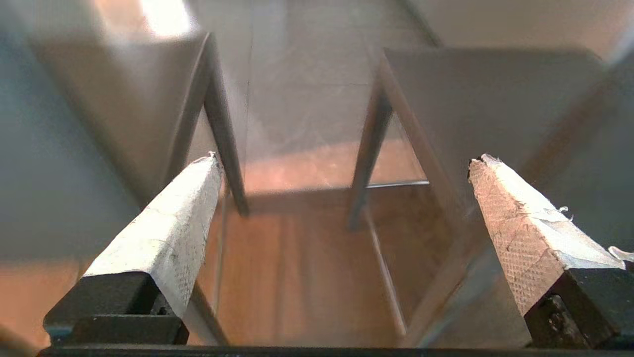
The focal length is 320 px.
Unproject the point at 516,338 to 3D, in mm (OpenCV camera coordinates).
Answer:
(496, 393, 805)

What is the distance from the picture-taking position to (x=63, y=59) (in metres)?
0.506

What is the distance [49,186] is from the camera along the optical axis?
232 millimetres

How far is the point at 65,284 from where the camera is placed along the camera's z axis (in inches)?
33.23

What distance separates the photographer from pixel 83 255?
1.032 ft

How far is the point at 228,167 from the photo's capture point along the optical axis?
2.639 ft

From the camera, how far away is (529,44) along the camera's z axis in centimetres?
98.7

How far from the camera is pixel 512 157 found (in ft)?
1.325

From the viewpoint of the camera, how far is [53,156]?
0.700 ft

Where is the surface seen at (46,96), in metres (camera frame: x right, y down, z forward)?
(-0.156, -0.049, 0.183)

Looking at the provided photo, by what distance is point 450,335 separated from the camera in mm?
818
